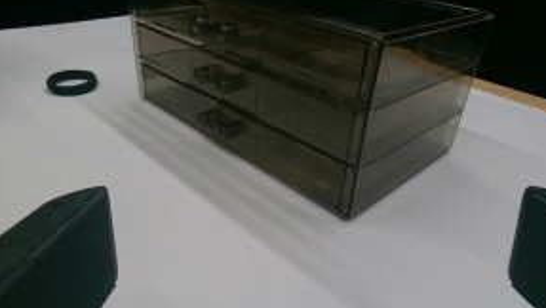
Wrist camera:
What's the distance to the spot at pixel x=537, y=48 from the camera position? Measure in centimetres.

Its depth is about 167 centimetres.

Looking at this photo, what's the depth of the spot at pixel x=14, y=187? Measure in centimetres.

The spot at pixel x=14, y=187 sits about 25 centimetres away.

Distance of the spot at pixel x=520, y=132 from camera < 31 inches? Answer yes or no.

Yes.

